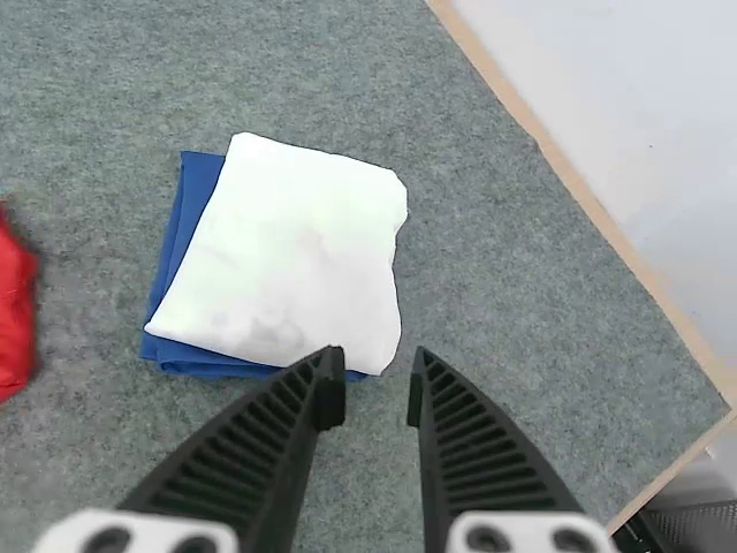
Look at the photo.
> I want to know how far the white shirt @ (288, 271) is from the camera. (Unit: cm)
29.9 centimetres
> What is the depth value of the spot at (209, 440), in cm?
9.2 centimetres
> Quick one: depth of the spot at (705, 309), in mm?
415 millimetres
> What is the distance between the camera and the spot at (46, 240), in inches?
11.9 inches
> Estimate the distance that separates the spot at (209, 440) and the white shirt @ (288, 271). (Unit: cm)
21.0 centimetres
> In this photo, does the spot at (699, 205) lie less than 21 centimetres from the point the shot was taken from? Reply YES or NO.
NO
